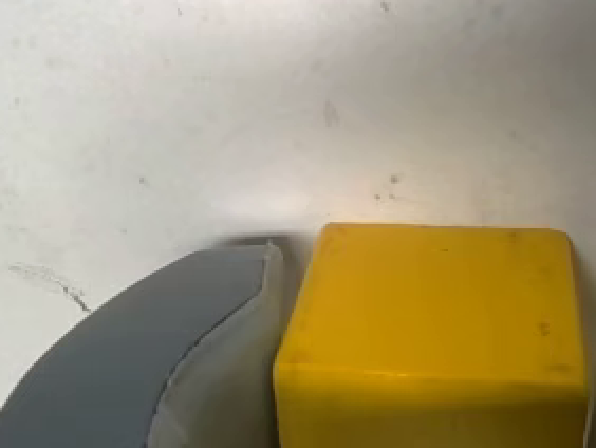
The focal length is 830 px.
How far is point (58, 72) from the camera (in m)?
0.134
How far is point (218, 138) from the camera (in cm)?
13.5
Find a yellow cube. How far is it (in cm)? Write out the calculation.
Position in the image: (434, 404)
Opposite edges: (275, 400), (588, 400)
Size in the image = 588 − 275 = 313 px
Physical size ≈ 3.9 cm
Depth = focal length × physical size ÷ size in the image = 830 × 3.9 ÷ 313 = 10.3 cm
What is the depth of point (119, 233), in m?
0.150
